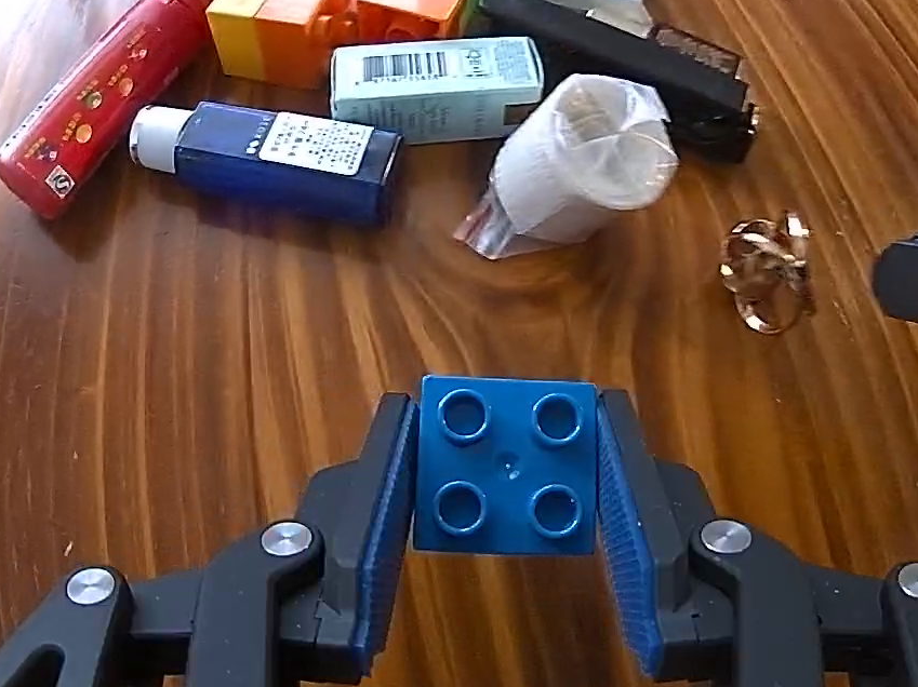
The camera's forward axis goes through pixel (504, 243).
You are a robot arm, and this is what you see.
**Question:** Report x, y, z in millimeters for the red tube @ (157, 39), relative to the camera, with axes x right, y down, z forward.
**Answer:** -115, -70, 197

